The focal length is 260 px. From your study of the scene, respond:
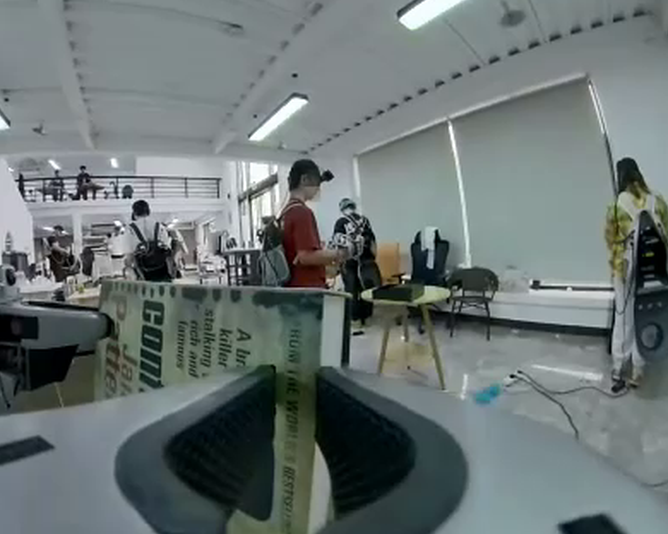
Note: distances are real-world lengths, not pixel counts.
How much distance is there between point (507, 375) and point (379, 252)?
2.21 m

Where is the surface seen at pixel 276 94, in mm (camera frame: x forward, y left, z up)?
(2502, 615, 1960)

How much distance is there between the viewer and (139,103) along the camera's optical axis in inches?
79.87

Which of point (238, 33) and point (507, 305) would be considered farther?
point (507, 305)

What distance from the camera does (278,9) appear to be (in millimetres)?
1323

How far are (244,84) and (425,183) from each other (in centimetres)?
257.4

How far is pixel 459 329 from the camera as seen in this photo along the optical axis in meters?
2.75

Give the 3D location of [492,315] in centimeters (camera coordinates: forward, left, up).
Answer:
(273.9, -179.8, -56.9)

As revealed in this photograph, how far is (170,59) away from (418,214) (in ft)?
11.19

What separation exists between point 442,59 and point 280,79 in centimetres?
167.9

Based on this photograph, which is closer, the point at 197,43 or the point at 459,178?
the point at 197,43

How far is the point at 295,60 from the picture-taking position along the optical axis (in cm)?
181.6

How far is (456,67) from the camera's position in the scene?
7.309 feet

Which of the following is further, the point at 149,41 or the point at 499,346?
the point at 499,346

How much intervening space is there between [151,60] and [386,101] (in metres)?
2.74

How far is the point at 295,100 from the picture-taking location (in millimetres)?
2175

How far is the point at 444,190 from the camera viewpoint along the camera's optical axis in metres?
3.16

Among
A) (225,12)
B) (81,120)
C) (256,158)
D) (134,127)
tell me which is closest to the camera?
(225,12)

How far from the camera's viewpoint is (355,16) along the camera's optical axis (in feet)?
4.47

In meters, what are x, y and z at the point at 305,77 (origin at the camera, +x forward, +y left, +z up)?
(2.284, 0.252, 1.987)

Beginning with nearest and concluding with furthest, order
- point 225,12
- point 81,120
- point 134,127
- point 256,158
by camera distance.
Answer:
point 225,12 → point 81,120 → point 134,127 → point 256,158

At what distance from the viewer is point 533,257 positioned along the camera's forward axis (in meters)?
2.50

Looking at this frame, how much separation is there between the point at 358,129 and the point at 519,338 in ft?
11.54
